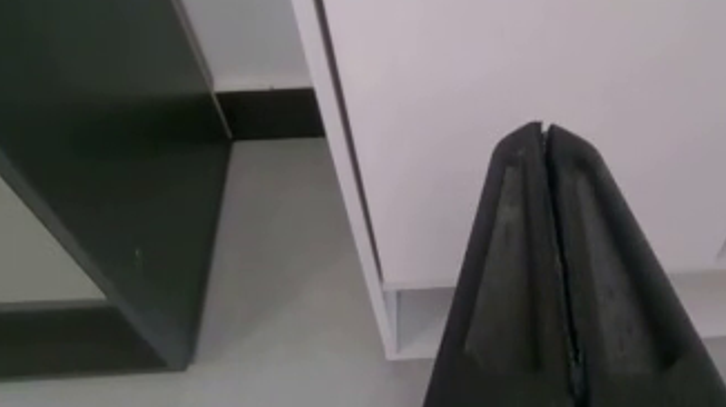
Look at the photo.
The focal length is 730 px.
(1) Determine whether the spot at pixel [30, 372] is positioned farther from the camera than the spot at pixel [466, 14].
Solution: yes
(2) Can you tell how far the spot at pixel [163, 190] is from the camera?
Solution: approx. 61.6 centimetres
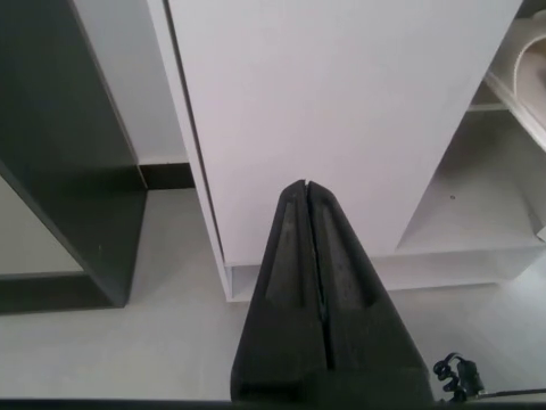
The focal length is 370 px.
(3) Determine whether the pale grey floor at [83, 353] is positioned farther from the camera than the spot at pixel [259, 153].
Solution: yes
(4) Can you tell how far the spot at pixel [146, 287] is from the camera?
Solution: approx. 63.6 centimetres
